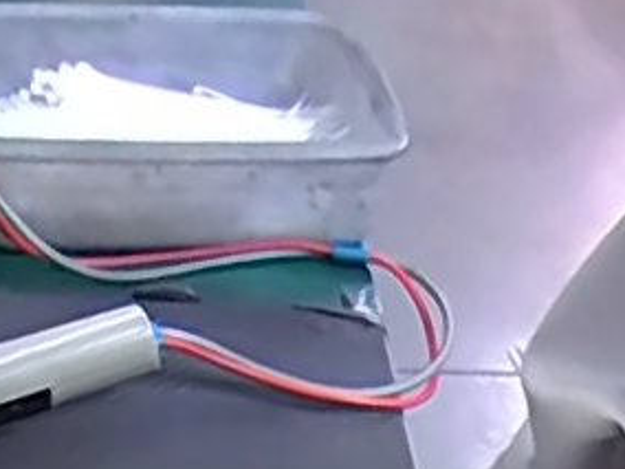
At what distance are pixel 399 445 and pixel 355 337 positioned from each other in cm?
6.5

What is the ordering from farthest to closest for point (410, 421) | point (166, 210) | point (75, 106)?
1. point (75, 106)
2. point (166, 210)
3. point (410, 421)

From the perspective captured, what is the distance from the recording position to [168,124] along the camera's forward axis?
740 mm

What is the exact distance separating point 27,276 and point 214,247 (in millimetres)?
95

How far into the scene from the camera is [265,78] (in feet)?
2.484

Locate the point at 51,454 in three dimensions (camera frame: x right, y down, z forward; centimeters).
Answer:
(-10.6, 9.0, 50.6)

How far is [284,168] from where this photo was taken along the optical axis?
2.020ft

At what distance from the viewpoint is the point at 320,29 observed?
2.345 ft

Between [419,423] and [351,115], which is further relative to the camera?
[351,115]

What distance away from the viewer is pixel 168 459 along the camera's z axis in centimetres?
52.7

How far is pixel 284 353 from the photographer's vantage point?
0.574 m

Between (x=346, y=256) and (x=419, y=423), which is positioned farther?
(x=346, y=256)

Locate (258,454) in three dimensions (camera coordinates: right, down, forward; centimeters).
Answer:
(-2.3, 9.5, 54.1)

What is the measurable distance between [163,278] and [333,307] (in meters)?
0.084

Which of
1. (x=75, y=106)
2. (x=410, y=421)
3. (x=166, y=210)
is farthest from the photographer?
(x=75, y=106)

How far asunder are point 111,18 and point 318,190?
6.94 inches

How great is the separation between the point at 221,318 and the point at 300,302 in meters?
0.042

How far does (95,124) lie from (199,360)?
22.6cm

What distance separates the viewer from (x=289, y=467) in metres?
0.545

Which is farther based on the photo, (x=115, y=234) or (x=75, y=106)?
(x=75, y=106)

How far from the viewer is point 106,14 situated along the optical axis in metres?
0.712

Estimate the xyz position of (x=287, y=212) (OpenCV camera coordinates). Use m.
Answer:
(-0.013, -0.011, 0.634)

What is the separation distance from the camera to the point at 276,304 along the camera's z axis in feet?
2.009
